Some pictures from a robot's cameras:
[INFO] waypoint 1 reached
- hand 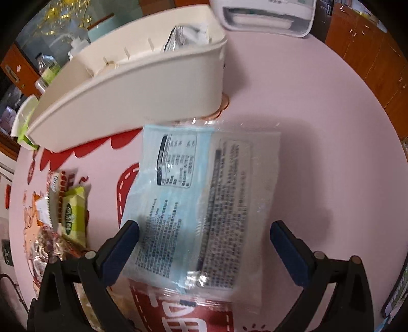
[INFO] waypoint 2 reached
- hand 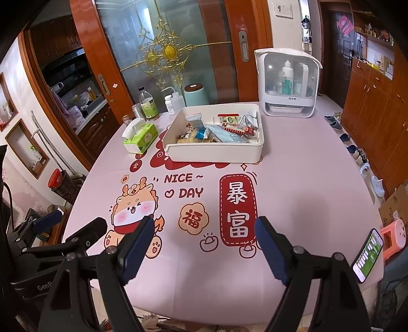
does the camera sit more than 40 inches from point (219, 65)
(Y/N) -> N
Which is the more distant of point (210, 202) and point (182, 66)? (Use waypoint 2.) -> point (182, 66)
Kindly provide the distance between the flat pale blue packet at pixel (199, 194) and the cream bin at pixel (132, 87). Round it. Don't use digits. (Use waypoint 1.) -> four inches
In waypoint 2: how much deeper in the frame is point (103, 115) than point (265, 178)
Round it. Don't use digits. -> forty-one inches
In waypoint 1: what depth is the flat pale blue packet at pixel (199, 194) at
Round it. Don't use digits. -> four inches
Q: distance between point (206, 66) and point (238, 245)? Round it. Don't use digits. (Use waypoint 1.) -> five inches
